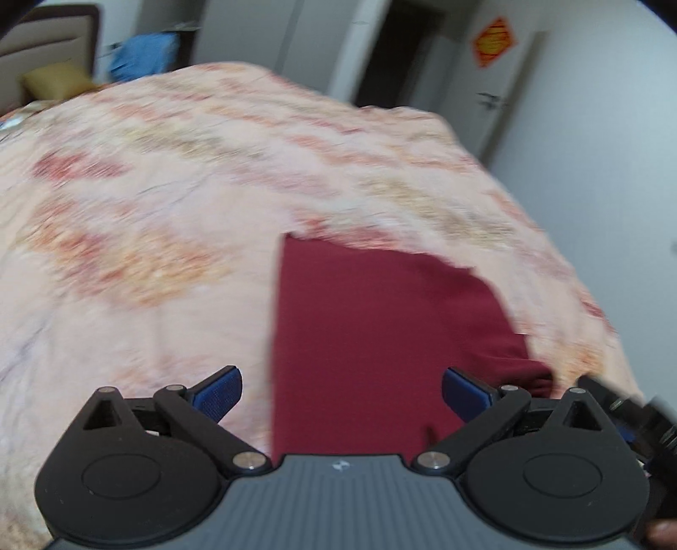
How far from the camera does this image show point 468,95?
204.5 cm

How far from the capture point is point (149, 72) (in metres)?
1.60

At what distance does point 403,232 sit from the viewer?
1.484 ft

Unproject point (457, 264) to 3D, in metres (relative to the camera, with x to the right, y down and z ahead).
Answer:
(0.167, -0.042, 0.437)

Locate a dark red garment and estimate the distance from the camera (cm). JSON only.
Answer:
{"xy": [372, 337], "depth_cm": 25.8}

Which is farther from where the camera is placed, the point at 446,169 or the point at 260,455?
the point at 446,169

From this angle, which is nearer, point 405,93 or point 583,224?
point 583,224

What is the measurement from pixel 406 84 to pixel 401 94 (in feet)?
0.57

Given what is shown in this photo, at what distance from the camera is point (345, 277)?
0.30 metres

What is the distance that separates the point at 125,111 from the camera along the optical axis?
1.914 feet

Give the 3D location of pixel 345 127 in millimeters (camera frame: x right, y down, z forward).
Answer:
(11, -540, 924)

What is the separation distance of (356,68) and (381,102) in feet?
5.35

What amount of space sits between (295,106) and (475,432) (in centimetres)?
120.3

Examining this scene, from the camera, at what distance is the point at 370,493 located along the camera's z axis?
50 millimetres

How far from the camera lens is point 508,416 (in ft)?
0.25

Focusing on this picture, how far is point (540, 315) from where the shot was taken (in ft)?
1.32

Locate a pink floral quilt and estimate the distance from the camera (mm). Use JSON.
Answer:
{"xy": [169, 220], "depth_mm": 324}

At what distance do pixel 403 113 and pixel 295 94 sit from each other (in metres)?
0.55

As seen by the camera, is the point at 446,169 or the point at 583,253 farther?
the point at 583,253
